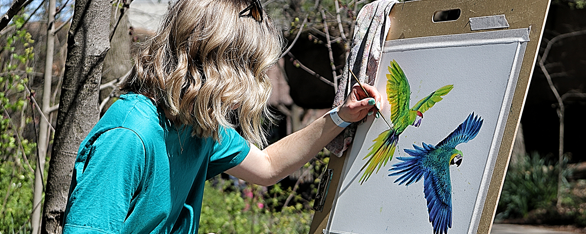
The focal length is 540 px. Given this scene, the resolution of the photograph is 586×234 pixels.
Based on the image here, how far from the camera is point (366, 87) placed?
65.3 inches

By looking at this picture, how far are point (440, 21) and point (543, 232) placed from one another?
5.77 meters

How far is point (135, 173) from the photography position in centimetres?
116

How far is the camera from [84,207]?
1113 mm

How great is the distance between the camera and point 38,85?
588 cm

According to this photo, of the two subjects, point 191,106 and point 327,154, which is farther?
point 327,154

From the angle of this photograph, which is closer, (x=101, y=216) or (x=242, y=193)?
(x=101, y=216)

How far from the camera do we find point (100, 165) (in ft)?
3.67

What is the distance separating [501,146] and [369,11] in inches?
24.9

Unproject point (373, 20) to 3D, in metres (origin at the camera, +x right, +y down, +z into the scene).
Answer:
(0.26, -0.30, 1.69)

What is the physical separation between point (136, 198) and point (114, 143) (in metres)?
0.16

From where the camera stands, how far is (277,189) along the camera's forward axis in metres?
4.62

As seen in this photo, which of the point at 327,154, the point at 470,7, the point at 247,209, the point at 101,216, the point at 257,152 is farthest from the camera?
the point at 247,209

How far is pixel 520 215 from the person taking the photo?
24.3 ft

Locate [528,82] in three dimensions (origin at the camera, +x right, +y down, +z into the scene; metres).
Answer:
(0.57, -0.08, 1.28)

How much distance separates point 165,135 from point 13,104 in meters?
2.37

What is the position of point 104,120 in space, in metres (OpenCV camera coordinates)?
(-0.41, 0.01, 1.18)

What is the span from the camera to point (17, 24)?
9.42 feet

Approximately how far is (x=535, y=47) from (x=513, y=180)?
6.77 m

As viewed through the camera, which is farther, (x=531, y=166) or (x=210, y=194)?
(x=531, y=166)

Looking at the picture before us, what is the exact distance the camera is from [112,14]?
8.52ft

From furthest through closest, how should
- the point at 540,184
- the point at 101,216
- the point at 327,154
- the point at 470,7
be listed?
the point at 540,184, the point at 327,154, the point at 470,7, the point at 101,216

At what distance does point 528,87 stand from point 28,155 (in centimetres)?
347
